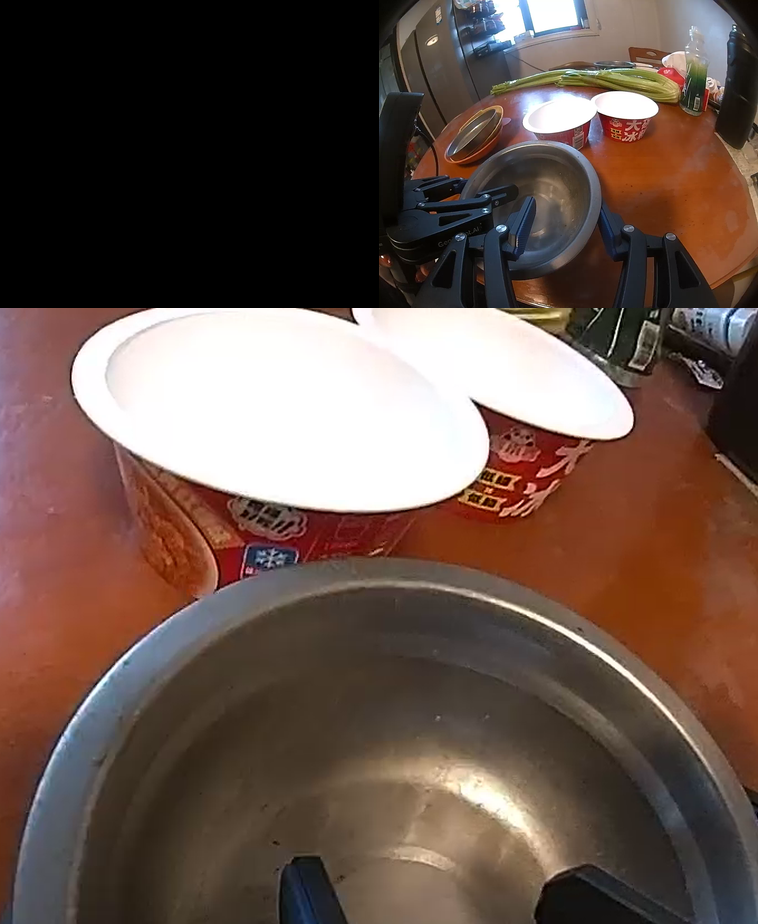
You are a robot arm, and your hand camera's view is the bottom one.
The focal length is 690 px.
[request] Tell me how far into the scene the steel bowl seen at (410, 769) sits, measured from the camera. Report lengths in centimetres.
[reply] Close to 15.2 centimetres.
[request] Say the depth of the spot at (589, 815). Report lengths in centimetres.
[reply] Looks like 15.2 centimetres.
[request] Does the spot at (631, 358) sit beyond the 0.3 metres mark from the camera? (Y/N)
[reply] Y.
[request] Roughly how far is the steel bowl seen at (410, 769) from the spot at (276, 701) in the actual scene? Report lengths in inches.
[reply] My estimate is 1.5 inches.
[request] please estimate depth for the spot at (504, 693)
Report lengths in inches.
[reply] Looks like 6.1 inches.
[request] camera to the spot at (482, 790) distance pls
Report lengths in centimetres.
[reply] 15.5 centimetres.
